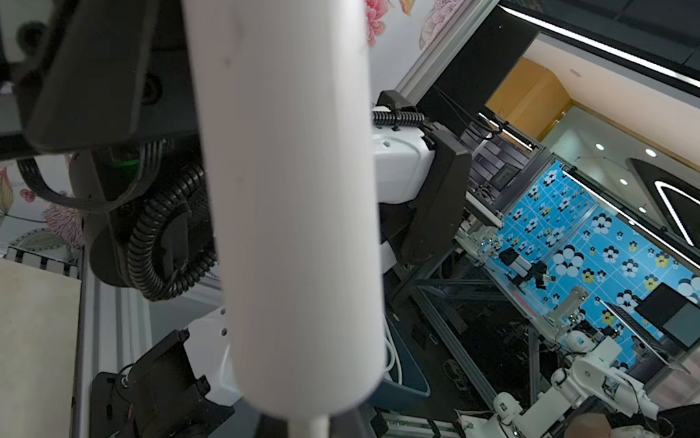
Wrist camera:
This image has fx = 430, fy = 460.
Need depth of the surface at 0,96 from the camera.
A. 0.091 m B. 0.417 m C. 0.195 m D. 0.043 m
A. 0.091 m
What depth does the camera see the surface at 114,417 at?
A. 0.302 m B. 0.196 m C. 0.463 m
C. 0.463 m
I need to know: is the surface at 313,411 over 0.043 m from the camera?
A. No B. Yes
B. Yes
